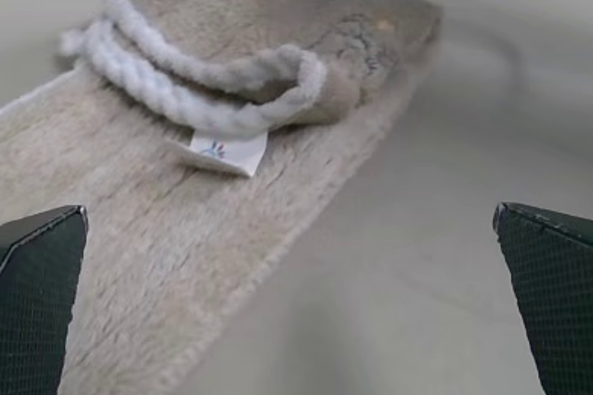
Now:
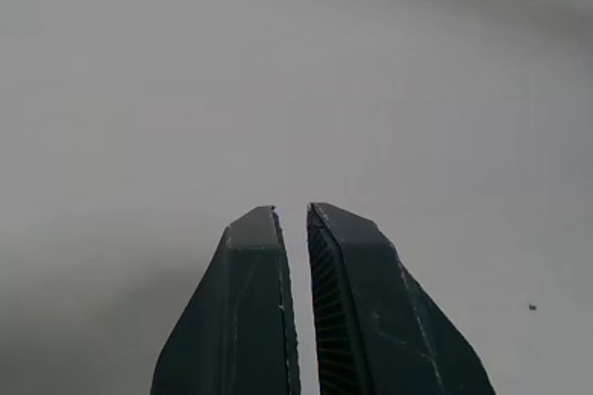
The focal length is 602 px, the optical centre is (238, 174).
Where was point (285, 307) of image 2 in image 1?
on the gripper
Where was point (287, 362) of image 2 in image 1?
on the gripper
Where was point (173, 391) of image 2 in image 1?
on the gripper
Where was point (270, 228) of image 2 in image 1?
on the gripper
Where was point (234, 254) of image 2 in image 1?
on the gripper
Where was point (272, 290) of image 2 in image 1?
on the gripper
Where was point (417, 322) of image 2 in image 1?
on the gripper
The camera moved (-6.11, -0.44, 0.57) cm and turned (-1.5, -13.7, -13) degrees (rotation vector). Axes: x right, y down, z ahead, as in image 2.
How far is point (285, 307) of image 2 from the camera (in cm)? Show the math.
Match in image 1: it moves with the camera, so can't triangulate
Estimated depth ≈ 7.1 cm
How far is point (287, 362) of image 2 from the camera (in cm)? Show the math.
Match in image 1: it moves with the camera, so can't triangulate
Estimated depth ≈ 6.4 cm
